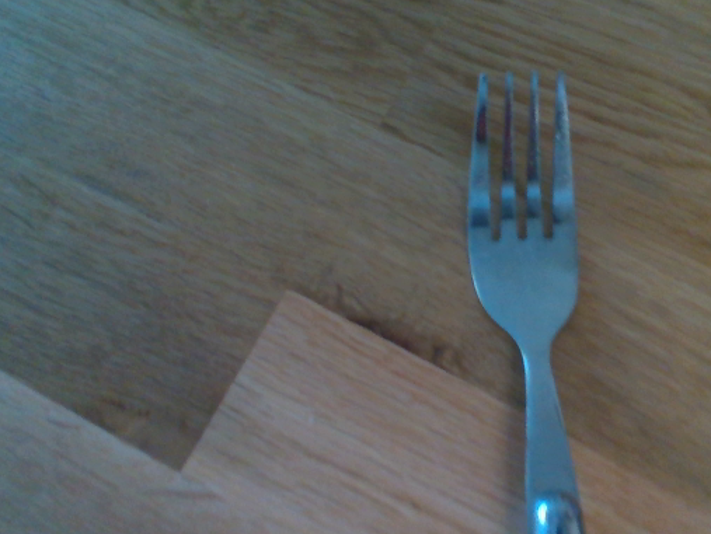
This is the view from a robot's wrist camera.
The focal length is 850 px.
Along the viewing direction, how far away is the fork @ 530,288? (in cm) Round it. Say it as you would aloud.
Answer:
Twenty centimetres
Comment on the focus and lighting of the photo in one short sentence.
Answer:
The photo is slightly blurry and softly lit, with a bluish sheen on the left.
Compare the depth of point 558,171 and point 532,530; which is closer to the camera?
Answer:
Point 532,530
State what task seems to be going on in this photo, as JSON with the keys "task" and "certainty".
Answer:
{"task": "possibly approaching a fork on a wooden surface to pick it up", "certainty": "low"}
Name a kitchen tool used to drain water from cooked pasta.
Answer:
A colander
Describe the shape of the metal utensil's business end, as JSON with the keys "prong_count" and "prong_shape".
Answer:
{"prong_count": 4, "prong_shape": "long, narrow and tapered"}
